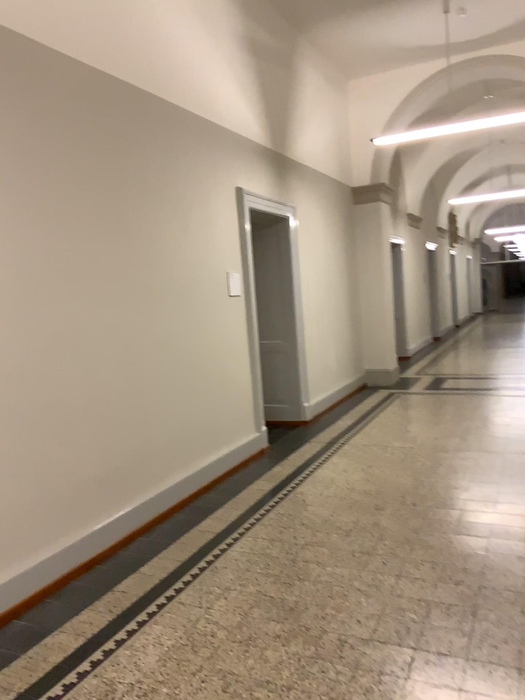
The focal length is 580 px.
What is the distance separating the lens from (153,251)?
4.22m

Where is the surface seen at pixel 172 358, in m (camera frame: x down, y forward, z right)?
(0.12, 4.40, -0.67)

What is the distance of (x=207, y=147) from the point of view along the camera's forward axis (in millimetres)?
4996

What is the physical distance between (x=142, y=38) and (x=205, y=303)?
2020 mm

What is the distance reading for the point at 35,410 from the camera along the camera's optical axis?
316 centimetres

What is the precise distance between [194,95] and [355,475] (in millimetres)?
3377

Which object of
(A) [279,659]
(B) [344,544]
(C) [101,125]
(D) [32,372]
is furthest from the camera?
(C) [101,125]

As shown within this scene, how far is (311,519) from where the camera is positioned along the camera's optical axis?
379 cm

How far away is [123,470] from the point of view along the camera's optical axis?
3840mm

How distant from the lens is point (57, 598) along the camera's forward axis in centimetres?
298

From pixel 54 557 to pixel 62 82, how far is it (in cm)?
273

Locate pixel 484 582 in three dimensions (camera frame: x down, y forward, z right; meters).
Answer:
(1.19, 2.87, 1.10)

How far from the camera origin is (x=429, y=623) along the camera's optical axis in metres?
2.57

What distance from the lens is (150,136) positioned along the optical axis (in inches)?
167

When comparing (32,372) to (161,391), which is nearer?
(32,372)

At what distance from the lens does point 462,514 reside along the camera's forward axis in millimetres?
3705

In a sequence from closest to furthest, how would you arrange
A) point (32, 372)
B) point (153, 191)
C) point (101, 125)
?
1. point (32, 372)
2. point (101, 125)
3. point (153, 191)

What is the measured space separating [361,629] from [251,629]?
0.49m

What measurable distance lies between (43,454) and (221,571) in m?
1.17

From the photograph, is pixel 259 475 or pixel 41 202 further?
pixel 259 475

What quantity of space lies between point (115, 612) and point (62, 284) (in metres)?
1.80

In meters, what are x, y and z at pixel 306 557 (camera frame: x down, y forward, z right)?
(1.21, 3.26, 0.25)

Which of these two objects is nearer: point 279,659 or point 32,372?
point 279,659
